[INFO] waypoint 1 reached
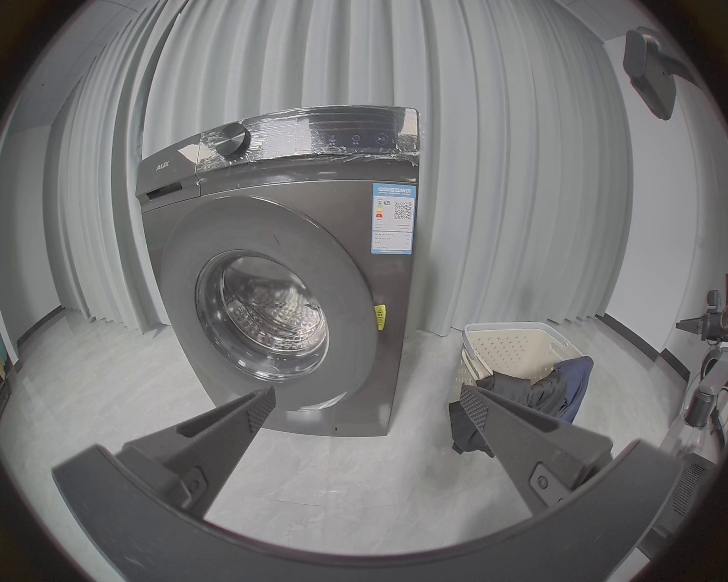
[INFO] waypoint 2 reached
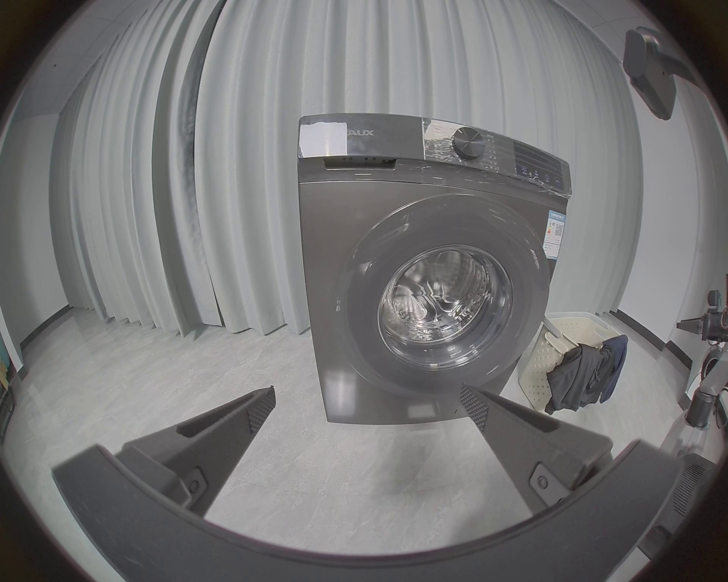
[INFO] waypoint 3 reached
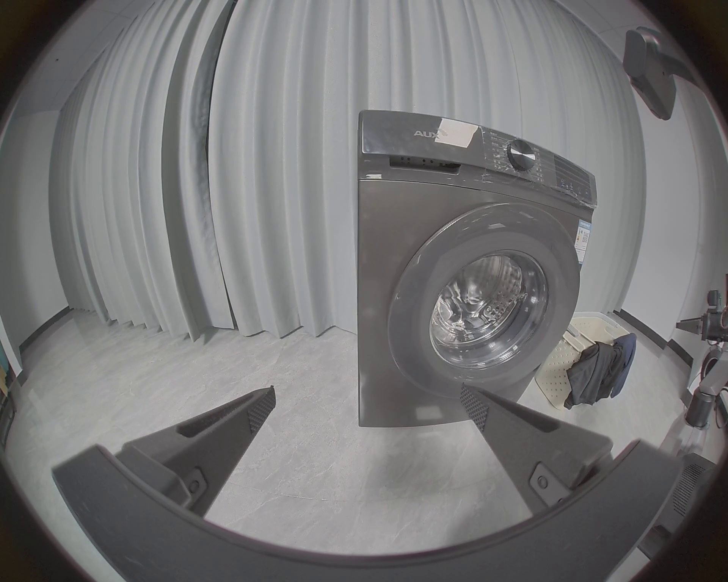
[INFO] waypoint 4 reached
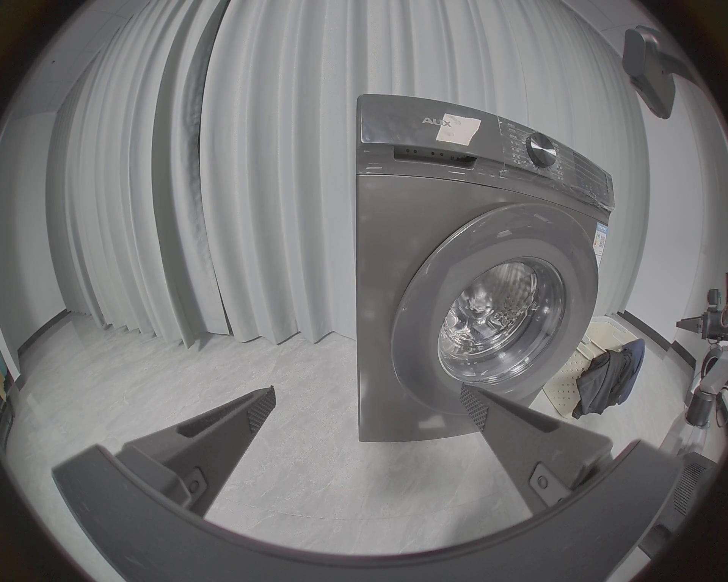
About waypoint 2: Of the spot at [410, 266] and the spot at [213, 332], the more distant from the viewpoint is the spot at [213, 332].
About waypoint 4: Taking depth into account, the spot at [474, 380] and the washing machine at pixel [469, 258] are 31.1 cm apart.
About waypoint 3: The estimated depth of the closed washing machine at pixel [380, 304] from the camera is 38.7 cm.
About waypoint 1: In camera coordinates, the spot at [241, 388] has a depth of 41.5 cm.
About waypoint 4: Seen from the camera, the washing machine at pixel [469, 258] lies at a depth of 26.5 cm.
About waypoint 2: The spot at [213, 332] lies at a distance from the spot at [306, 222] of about 115.2 cm.
